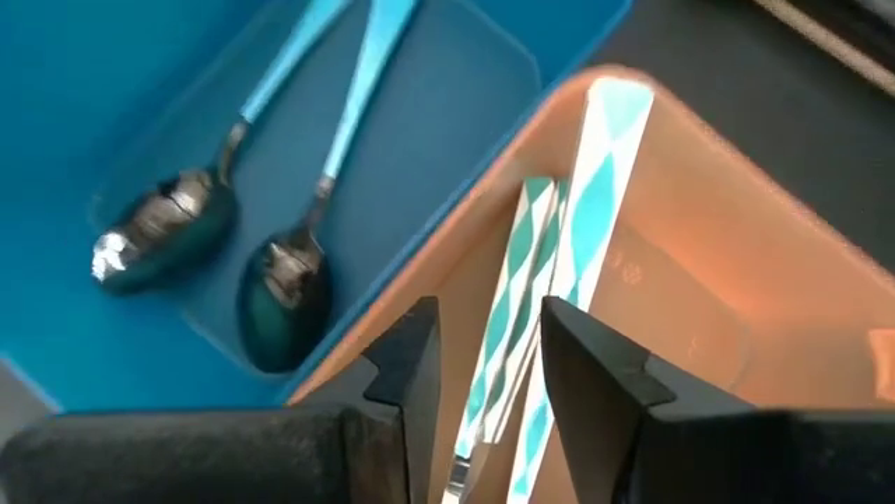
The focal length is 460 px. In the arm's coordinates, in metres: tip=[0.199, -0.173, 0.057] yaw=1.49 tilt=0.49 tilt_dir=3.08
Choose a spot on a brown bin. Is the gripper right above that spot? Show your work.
Brown bin: at (701, 280)
Spot straight below the gripper: (478, 325)
Offset right in the image ≈ 0.085 m
Offset up in the image ≈ 0.017 m
Image right, in the arm's axes = (cos(yaw), sin(yaw)) = (cos(1.49), sin(1.49)) = (0.081, 0.997)
Image up, in the arm's axes = (-sin(yaw), cos(yaw)) = (-0.997, 0.081)
Move = offset right · image right + offset up · image up = 0.085 · (0.081, 0.997) + 0.017 · (-0.997, 0.081) = (-0.010, 0.086) m
Goal = tip + move = (0.199, -0.173) + (-0.010, 0.086) = (0.189, -0.087) m
Distance to move = √((-0.010)² + 0.086²) = 0.087 m
Lined up (within 0.02 m)? 0.087 ≥ 0.02, so no
